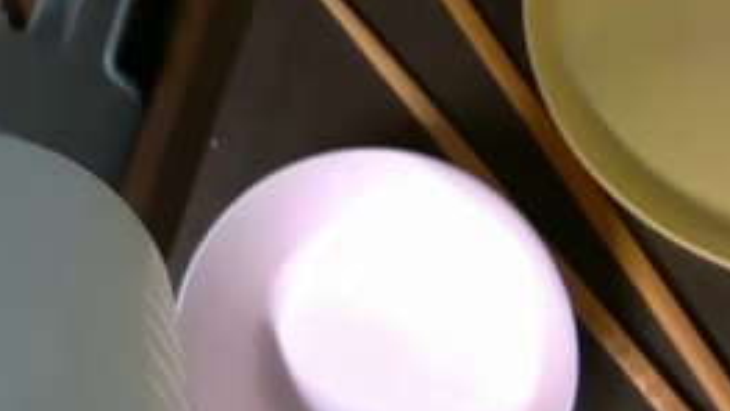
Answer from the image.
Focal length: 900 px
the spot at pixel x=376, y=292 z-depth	31.1 centimeters
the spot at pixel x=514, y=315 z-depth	29.8 centimeters
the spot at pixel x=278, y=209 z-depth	28.8 centimeters
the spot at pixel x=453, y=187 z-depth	27.1 centimeters
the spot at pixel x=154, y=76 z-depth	34.6 centimeters
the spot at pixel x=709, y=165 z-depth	29.4 centimeters
